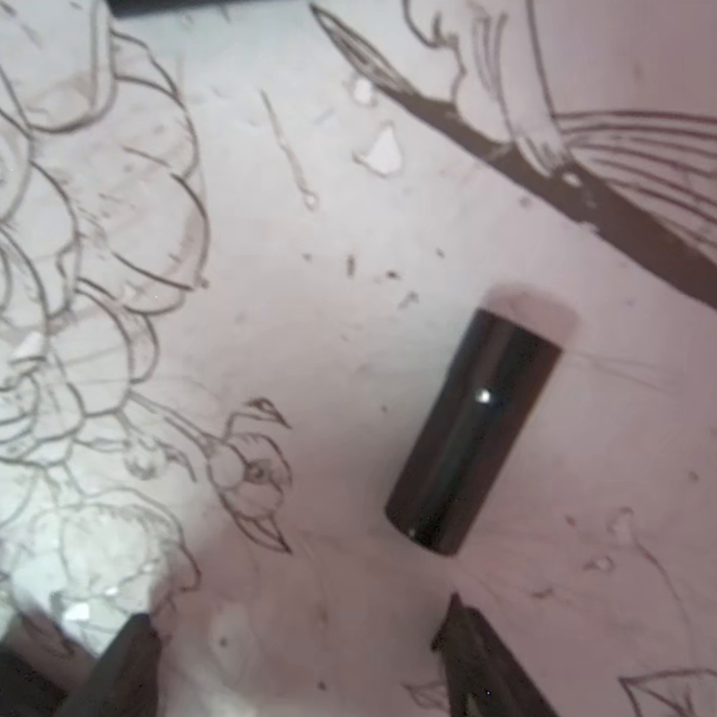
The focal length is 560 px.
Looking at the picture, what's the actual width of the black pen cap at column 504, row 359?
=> 13 mm.
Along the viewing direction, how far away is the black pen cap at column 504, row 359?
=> 86 mm.
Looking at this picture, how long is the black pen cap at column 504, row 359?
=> 36 mm.
